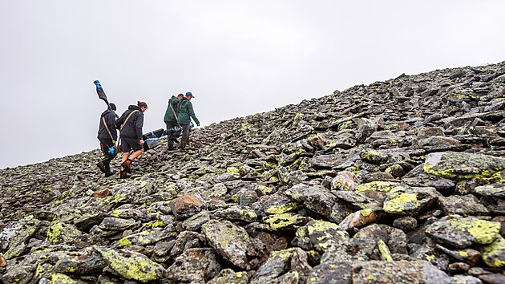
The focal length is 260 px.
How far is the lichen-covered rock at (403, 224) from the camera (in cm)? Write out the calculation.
Edges: (392, 223), (417, 223)
Real span ~ 33.6 cm
Span in pixels = 417 - 392 = 25 px
Depth = focal length * real span / span in pixels = 260 * 33.6 / 25 = 349.4 cm
